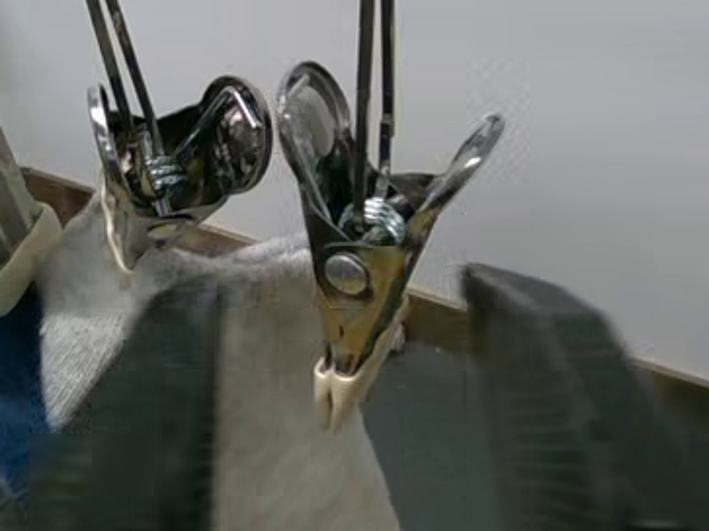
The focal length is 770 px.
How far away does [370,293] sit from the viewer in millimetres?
120

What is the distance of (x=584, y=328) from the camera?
0.085 m

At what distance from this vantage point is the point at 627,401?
2.99 inches

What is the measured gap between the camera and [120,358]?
3.20 inches

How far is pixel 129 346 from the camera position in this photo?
0.082m

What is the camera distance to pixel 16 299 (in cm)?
14.2
